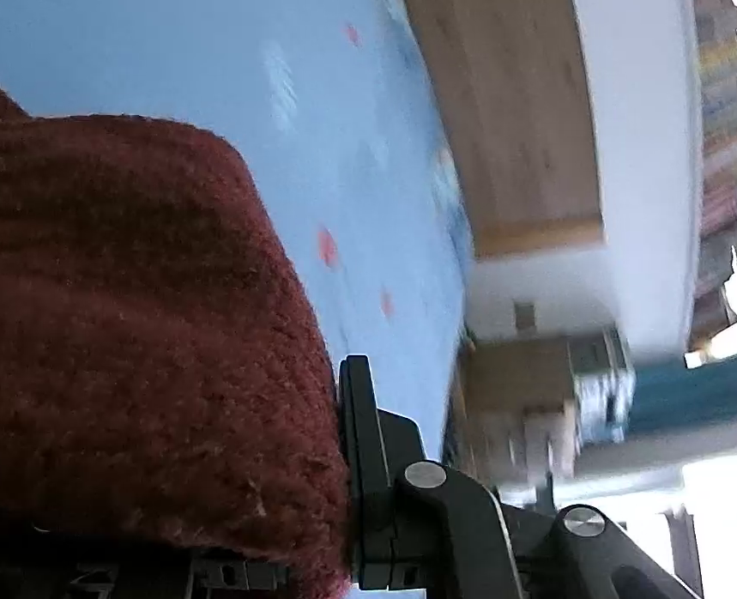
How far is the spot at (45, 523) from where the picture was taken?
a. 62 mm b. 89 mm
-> a
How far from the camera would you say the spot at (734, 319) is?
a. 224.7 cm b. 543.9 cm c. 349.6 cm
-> a
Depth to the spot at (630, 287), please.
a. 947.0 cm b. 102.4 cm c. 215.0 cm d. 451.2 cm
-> c
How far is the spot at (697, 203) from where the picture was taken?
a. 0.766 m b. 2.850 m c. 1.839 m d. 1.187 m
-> c
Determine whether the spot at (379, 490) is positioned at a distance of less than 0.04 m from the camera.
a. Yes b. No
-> b
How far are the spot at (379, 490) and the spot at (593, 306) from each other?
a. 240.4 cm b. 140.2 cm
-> a
